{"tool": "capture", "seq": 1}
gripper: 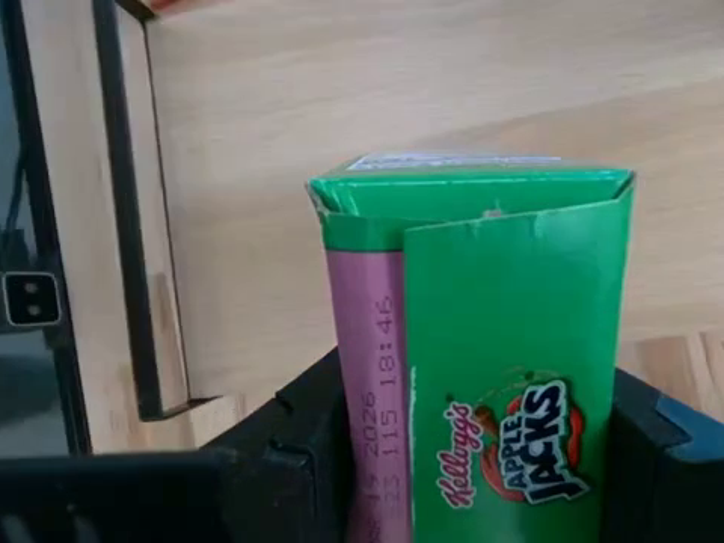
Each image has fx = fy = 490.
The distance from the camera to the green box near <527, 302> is six centimetres.
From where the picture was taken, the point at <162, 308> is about twenty-four centimetres away.
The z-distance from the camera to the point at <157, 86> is twenty-seven centimetres.
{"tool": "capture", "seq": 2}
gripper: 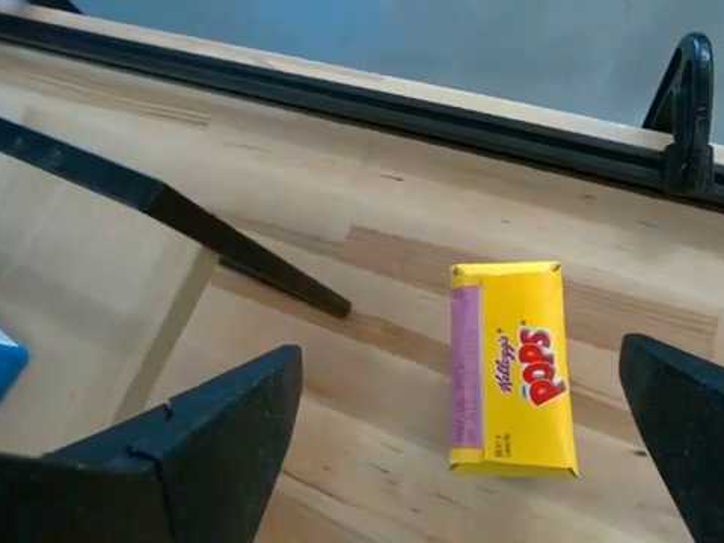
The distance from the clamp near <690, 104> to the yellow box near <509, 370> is twenty centimetres.
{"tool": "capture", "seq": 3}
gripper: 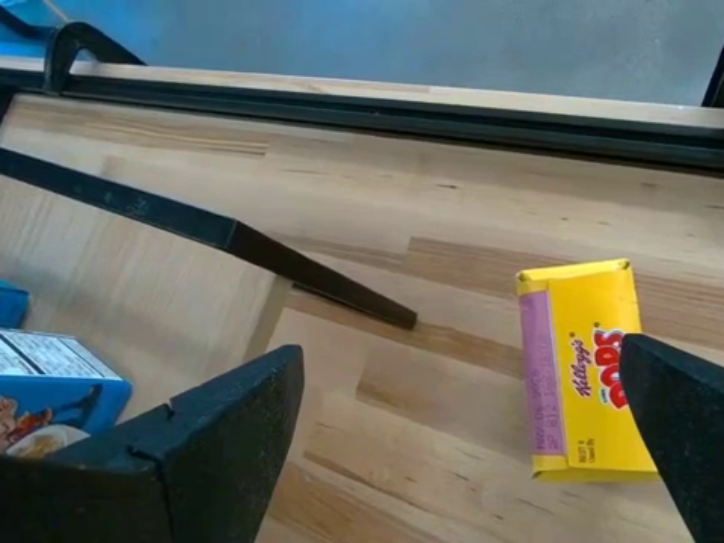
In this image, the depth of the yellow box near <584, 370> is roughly fifteen centimetres.
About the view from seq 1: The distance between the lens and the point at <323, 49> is twenty-four centimetres.
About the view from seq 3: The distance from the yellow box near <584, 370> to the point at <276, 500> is twenty-five centimetres.
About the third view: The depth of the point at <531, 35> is one hundred thirty-two centimetres.
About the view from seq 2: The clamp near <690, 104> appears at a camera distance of twenty-five centimetres.
